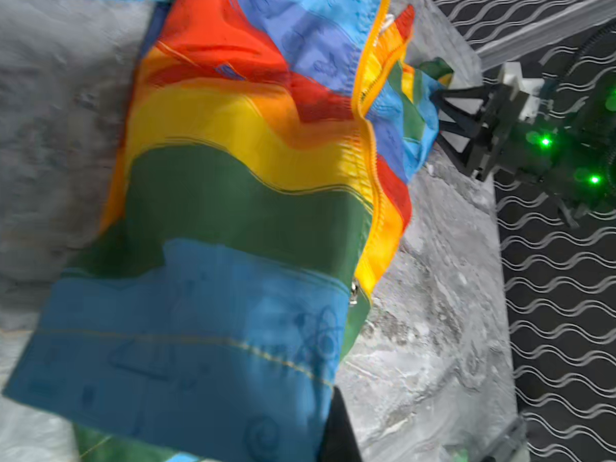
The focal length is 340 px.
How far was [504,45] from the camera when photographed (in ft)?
2.402

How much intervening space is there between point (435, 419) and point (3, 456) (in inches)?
16.72

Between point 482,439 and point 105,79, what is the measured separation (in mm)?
636

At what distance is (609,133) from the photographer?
1.081ft

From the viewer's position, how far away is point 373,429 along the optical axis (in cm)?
35.3

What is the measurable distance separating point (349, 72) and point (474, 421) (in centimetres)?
50.4

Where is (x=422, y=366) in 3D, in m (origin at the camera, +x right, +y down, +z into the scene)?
(0.145, 0.158, 0.432)

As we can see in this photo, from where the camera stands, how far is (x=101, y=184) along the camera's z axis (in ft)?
0.666

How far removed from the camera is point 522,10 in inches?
25.52

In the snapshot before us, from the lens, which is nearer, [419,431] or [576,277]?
[419,431]

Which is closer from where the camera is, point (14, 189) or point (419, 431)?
point (14, 189)

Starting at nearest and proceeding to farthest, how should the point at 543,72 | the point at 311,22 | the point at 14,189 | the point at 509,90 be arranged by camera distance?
the point at 14,189 → the point at 311,22 → the point at 509,90 → the point at 543,72

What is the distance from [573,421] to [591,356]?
115mm

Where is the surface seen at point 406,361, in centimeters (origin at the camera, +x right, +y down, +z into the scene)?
(11.8, 14.4, 40.8)

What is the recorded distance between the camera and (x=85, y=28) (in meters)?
0.204

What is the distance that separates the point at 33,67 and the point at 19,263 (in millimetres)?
99

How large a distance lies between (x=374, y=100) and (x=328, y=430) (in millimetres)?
317

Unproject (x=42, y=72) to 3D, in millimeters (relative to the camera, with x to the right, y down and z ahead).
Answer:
(-146, -82, 188)

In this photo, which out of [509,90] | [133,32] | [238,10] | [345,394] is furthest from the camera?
[509,90]

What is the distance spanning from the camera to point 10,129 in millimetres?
177

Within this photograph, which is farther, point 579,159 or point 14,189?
point 579,159

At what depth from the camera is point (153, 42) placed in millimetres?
229

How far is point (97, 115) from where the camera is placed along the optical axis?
8.05 inches
